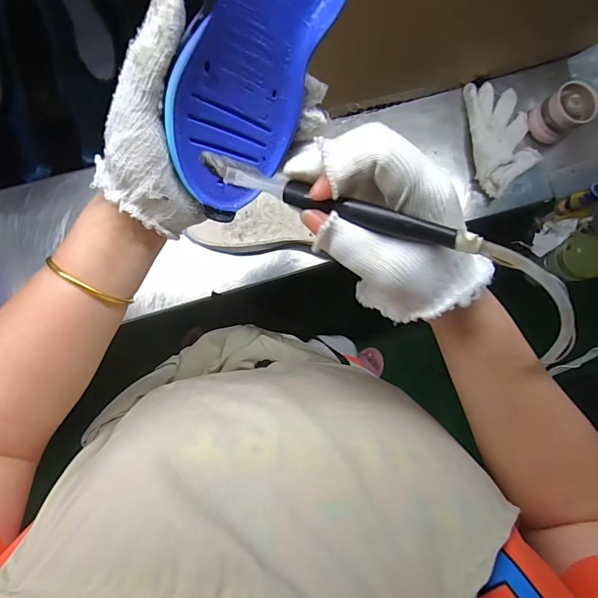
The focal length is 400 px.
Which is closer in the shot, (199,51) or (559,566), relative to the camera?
(199,51)

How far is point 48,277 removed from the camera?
263 mm

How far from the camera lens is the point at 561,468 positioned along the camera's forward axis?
0.259m

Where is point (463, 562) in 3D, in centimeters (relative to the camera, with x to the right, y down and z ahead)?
(7.2, 11.6, 17.8)

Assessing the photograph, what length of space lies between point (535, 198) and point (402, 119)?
25.4 centimetres

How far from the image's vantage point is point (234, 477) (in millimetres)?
212

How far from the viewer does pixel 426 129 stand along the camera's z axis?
651 mm

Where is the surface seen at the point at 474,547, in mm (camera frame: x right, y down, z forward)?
(80, 113, 183)

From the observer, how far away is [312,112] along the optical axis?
26.2cm

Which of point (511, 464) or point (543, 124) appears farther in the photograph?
point (543, 124)

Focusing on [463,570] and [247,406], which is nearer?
[463,570]

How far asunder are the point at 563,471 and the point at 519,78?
646 mm

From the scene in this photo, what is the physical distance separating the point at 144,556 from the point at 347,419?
13.2 cm

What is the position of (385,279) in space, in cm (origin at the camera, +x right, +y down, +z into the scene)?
(4.8, -1.1, 22.2)

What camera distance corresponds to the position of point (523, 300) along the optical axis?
100.2 centimetres

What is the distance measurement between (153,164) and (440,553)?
25.8cm

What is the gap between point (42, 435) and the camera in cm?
29.0

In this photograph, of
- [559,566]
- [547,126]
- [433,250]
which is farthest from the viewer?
[547,126]

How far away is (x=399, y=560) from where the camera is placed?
0.180m

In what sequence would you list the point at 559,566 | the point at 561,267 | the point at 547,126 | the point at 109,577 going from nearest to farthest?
the point at 109,577, the point at 559,566, the point at 547,126, the point at 561,267

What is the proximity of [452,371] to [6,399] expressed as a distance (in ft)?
0.968

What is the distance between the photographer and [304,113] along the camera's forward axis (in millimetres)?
261

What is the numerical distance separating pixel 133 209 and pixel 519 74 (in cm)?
68.8
